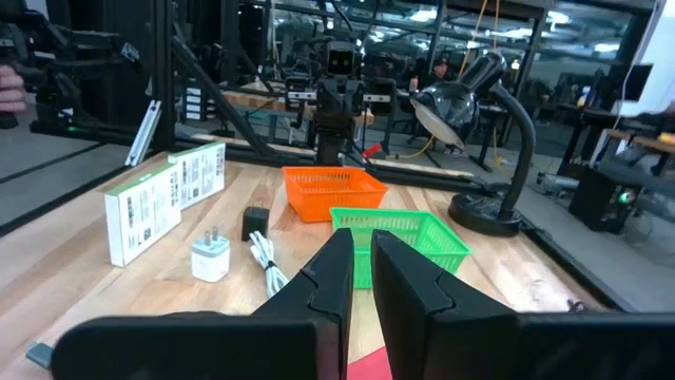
[request] how far ahead along the gripper direction is the black adapter-like block at (256, 214)
Reply in plain English.
[reply] 31.6 centimetres more.
[request] If the gripper were to line up with the black adapter-like block at (256, 214), would it shift left or right? Reply in plain English.
[reply] The black adapter-like block at (256, 214)? left.
